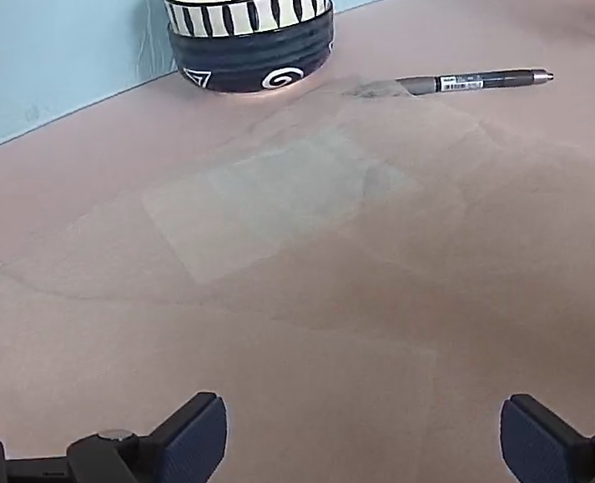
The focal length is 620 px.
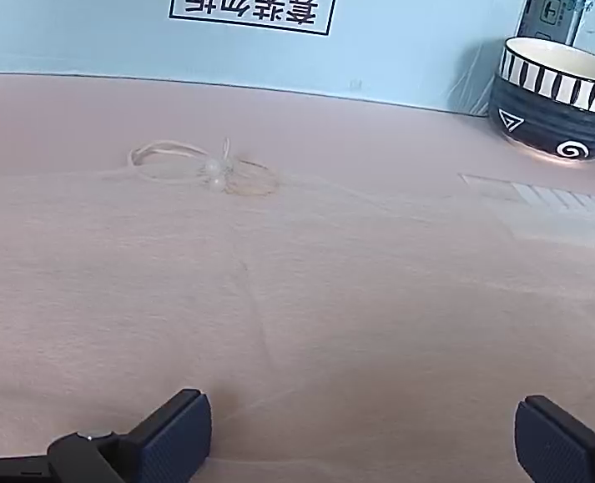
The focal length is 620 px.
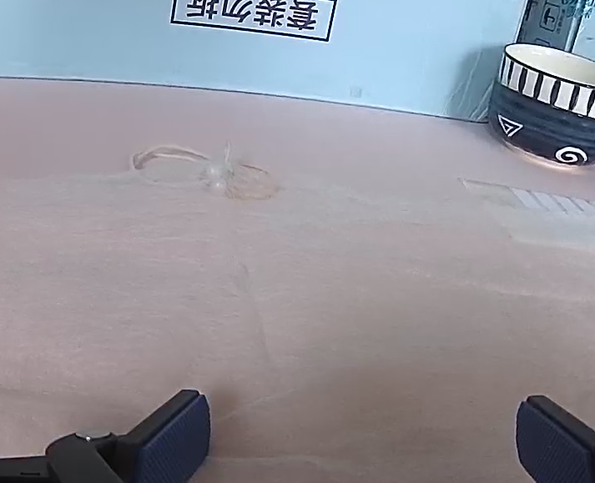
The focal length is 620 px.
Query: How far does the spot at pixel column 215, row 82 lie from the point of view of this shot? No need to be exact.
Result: In this image, the depth of the spot at pixel column 215, row 82 is roughly 19 inches.
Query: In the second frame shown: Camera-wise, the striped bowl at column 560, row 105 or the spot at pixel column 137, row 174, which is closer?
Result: In the comparison between the striped bowl at column 560, row 105 and the spot at pixel column 137, row 174, the closer to the camera is the spot at pixel column 137, row 174.
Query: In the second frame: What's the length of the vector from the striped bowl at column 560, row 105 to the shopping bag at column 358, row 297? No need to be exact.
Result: The vector from the striped bowl at column 560, row 105 to the shopping bag at column 358, row 297 has a length of 12 inches.
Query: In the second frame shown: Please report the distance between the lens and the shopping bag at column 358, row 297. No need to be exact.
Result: Along the camera's viewing axis, the shopping bag at column 358, row 297 is 9 inches out.
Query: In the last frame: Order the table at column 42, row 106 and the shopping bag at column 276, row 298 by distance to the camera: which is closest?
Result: Measured from the camera, the closer of the table at column 42, row 106 and the shopping bag at column 276, row 298 is the shopping bag.
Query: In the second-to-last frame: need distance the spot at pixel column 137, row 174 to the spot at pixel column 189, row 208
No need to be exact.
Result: The actual distance between the spot at pixel column 137, row 174 and the spot at pixel column 189, row 208 is close to 2 inches.
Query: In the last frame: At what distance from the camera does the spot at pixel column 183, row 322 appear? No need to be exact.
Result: The z-distance from the camera to the spot at pixel column 183, row 322 is 8 inches.
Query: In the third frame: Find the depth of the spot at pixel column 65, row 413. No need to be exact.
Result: From the lens, the spot at pixel column 65, row 413 is about 6 inches away.
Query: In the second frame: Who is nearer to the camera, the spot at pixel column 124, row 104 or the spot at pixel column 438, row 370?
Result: For the spot at pixel column 124, row 104 versus the spot at pixel column 438, row 370, closer to the camera is the spot at pixel column 438, row 370.
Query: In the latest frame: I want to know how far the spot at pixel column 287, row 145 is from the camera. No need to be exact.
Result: From the lens, the spot at pixel column 287, row 145 is about 16 inches away.
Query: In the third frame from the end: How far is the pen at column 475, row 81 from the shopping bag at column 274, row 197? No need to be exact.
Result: The vector from the pen at column 475, row 81 to the shopping bag at column 274, row 197 has a length of 7 inches.
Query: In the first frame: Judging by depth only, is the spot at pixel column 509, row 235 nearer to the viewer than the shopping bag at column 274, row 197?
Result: yes
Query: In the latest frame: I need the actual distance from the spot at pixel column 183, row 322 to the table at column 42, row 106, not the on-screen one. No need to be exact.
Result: distance from the spot at pixel column 183, row 322 to the table at column 42, row 106 is roughly 10 inches
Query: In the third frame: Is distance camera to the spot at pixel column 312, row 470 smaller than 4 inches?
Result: no
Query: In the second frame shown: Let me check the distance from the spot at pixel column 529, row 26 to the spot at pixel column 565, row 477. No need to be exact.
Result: The vector from the spot at pixel column 529, row 26 to the spot at pixel column 565, row 477 has a length of 23 inches.
